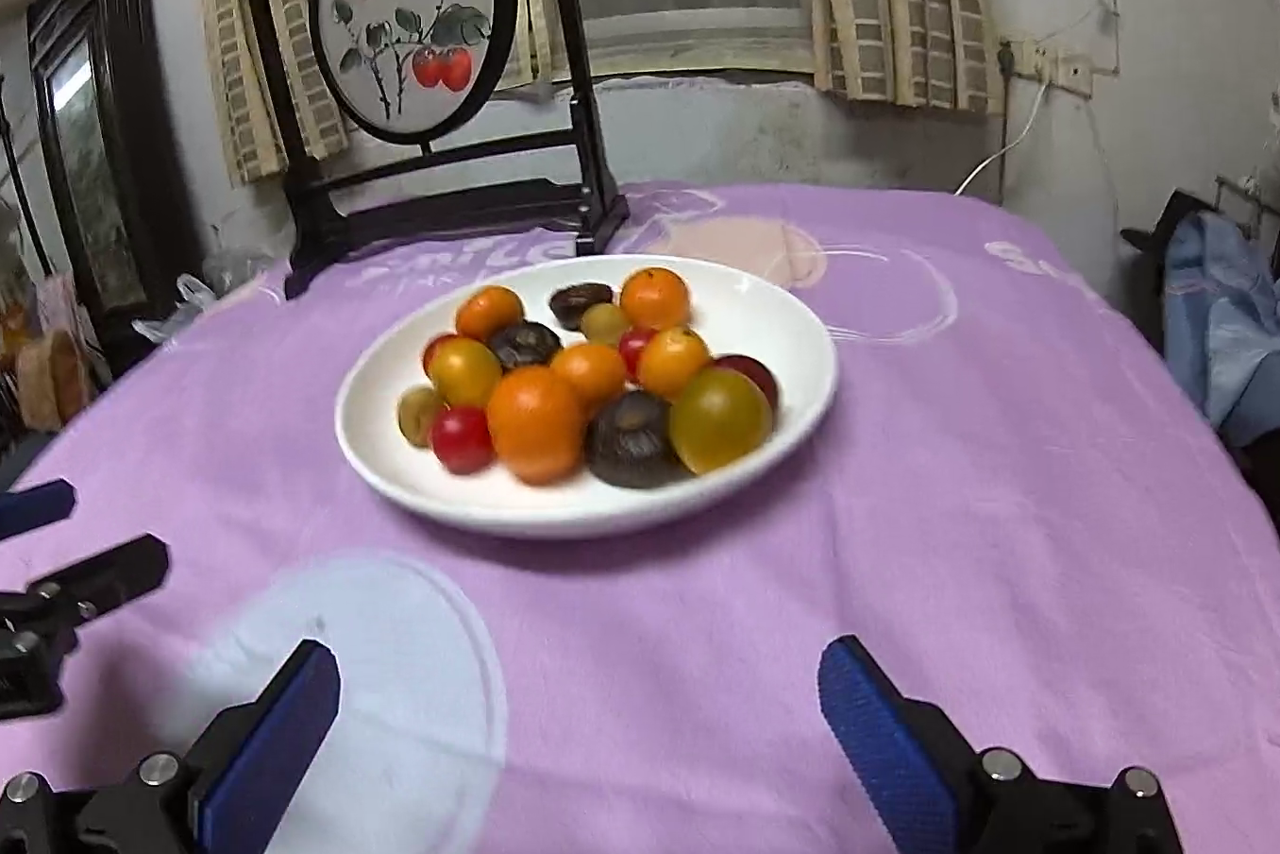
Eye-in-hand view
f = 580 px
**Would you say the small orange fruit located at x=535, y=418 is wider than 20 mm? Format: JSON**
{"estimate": true}

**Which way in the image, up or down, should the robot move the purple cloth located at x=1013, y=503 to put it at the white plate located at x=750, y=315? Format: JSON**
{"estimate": "up"}

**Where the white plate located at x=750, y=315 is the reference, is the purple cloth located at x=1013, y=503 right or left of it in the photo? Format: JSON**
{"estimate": "right"}

